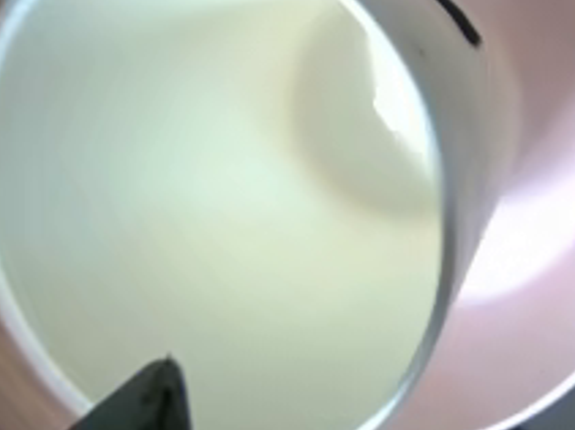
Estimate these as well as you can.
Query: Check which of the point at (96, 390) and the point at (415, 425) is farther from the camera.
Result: point at (415, 425)
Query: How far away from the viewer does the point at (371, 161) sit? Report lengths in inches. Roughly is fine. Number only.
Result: 7
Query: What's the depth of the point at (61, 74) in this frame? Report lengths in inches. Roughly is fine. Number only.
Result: 5
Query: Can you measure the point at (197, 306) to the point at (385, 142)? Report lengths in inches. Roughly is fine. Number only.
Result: 2
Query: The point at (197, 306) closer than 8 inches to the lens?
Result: yes
